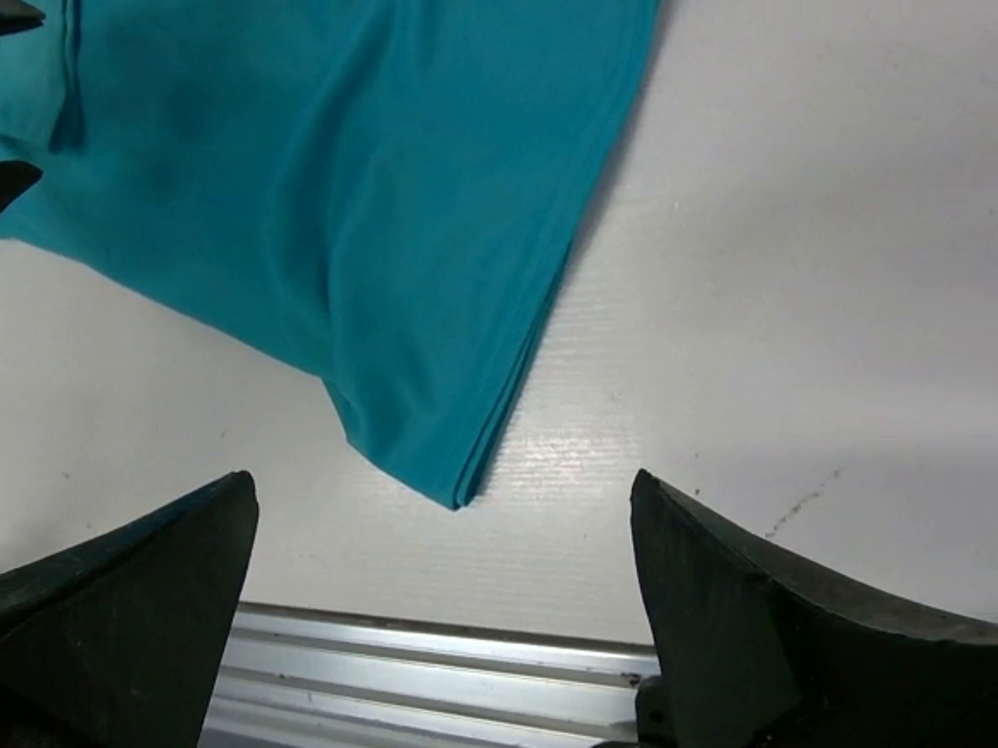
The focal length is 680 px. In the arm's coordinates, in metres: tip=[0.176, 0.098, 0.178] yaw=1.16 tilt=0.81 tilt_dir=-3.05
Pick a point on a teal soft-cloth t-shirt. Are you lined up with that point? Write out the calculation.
Teal soft-cloth t-shirt: at (350, 184)
Where the gripper would land, going straight down: (628, 385)
Gap right in the image: about -0.142 m
Gap up in the image: about 0.093 m
Image right, in the arm's axes = (cos(yaw), sin(yaw)) = (cos(1.16), sin(1.16)) = (0.399, 0.917)
Image up, in the arm's axes = (-sin(yaw), cos(yaw)) = (-0.917, 0.399)
Move = gap right * image right + gap up * image up = -0.142 * (0.399, 0.917) + 0.093 * (-0.917, 0.399) = (-0.142, -0.093) m
New position = tip + move = (0.176, 0.098) + (-0.142, -0.093) = (0.034, 0.005) m
Distance to move = sqrt((-0.142)^2 + (-0.093)^2) = 0.170 m
Lined up (within 0.02 m)? 0.170 >= 0.02, so no
